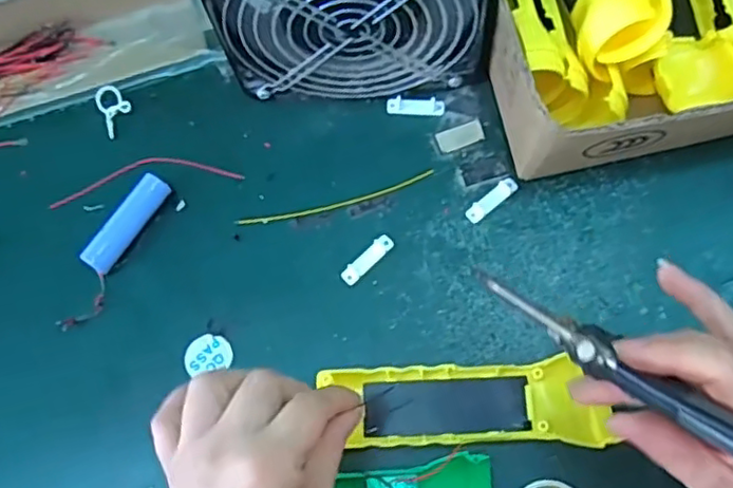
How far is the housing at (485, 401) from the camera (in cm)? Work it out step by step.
Edges: (316, 375), (579, 375)
Physical span: about 14.7 cm
Apparent span = 579 - 316 = 263 px
Focal length: about 660 px
Distance from the camera = focal length * physical span / apparent span = 660 * 14.7 / 263 = 36.9 cm
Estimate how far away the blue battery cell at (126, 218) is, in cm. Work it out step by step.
Edges: (162, 179), (90, 267)
Physical span: about 7.0 cm
Apparent span = sqrt((162 - 90)^2 + (267 - 179)^2) = 114 px
Distance from the camera = focal length * physical span / apparent span = 660 * 7.0 / 114 = 40.5 cm
